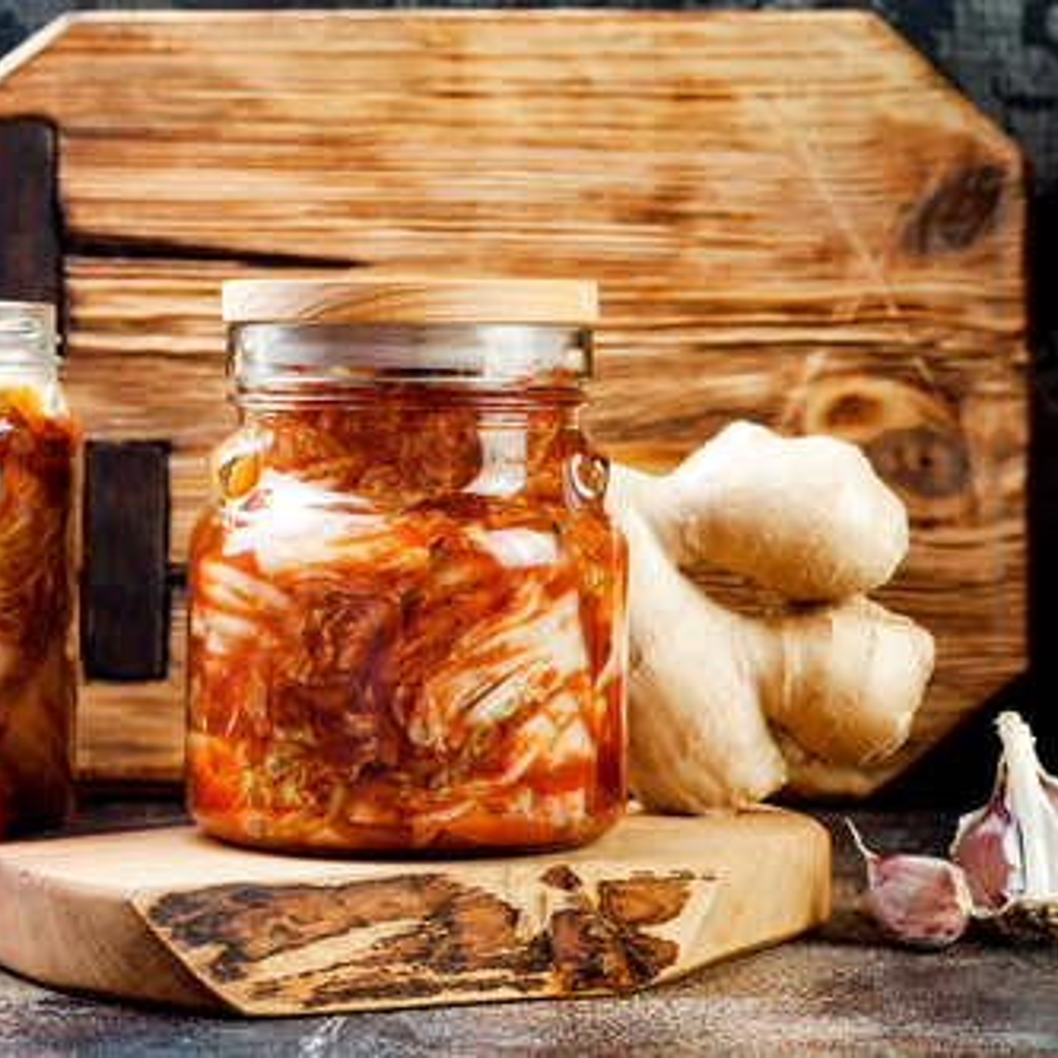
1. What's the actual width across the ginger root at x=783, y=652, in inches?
Close to 3.2 in.
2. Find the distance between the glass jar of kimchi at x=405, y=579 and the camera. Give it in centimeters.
Depth: 70.4 cm.
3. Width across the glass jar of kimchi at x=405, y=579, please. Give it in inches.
About 4.2 in, judging by the image.
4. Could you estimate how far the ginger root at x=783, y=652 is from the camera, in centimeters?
79.1 cm from the camera.
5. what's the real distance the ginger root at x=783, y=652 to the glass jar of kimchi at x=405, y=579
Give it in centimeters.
Around 13.5 cm.
